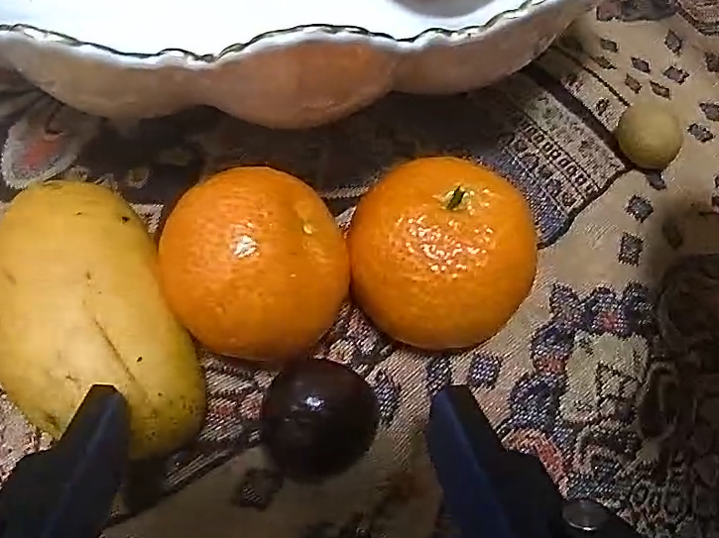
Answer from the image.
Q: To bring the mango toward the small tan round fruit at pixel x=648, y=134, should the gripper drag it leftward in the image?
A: No.
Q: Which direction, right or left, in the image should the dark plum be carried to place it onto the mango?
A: Left.
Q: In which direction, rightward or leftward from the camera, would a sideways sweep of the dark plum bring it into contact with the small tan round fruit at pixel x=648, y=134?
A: Rightward.
